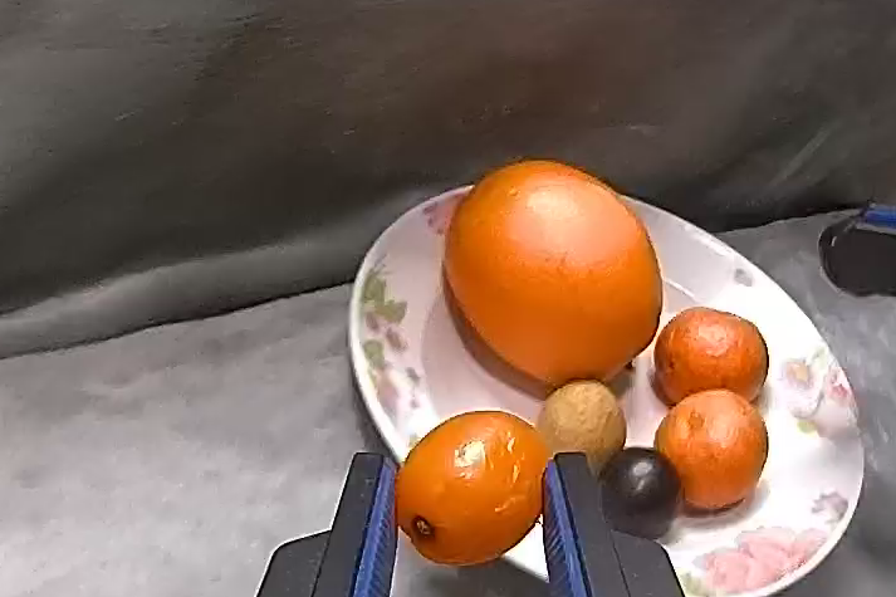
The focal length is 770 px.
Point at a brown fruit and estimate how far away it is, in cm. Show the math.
Pixel: (582, 420)
Edges: (543, 405), (625, 438)
Size in the image = sqrt((625 - 543)**2 + (438 - 405)**2) = 88 px
Physical size ~ 2.7 cm
Distance = focal length * physical size / size in the image = 770 * 2.7 / 88 = 23.6 cm
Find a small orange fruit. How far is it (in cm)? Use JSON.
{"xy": [469, 487], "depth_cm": 11.9}
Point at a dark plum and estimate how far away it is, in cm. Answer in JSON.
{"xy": [639, 483], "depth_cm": 21.1}
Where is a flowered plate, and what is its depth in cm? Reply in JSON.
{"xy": [787, 524], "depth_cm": 21.4}
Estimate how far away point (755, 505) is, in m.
0.228
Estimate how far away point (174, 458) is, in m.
0.203
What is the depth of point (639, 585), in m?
0.088
